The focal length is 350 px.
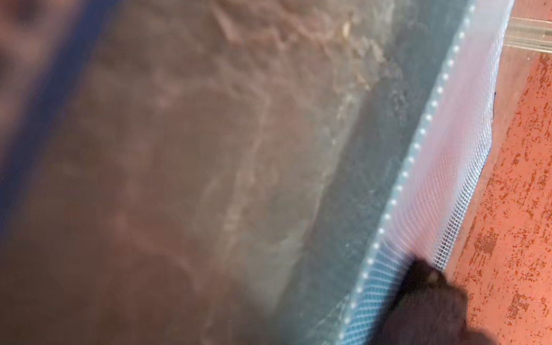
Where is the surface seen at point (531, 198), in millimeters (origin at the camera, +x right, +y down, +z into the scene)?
(424, 41, 538)

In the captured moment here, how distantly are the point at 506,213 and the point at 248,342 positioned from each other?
63.1 centimetres

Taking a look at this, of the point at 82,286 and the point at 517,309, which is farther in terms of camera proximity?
the point at 517,309

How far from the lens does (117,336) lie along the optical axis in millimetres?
39

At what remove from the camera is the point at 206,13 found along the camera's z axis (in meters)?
0.037

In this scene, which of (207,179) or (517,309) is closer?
(207,179)

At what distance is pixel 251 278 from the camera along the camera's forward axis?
0.057m

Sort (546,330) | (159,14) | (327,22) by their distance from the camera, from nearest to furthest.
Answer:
(159,14) < (327,22) < (546,330)

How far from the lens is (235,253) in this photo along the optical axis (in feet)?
0.169

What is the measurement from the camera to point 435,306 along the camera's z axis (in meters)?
0.155

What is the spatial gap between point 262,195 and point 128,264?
0.021m

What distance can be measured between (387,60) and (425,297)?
0.125 m

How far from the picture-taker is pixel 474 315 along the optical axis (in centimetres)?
54.9

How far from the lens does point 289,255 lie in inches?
2.55

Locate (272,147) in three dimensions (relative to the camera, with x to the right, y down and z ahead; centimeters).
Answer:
(0.0, -0.3, 5.2)

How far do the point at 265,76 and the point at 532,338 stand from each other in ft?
2.186

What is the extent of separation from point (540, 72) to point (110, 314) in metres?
0.725

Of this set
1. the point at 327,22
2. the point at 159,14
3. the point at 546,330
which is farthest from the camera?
the point at 546,330

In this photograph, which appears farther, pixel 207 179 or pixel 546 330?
pixel 546 330

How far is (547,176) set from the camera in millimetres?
532

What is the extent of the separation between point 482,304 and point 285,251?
627 millimetres

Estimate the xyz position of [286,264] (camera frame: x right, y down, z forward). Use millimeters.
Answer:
(2, 16, 65)

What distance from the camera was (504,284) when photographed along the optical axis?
535 millimetres
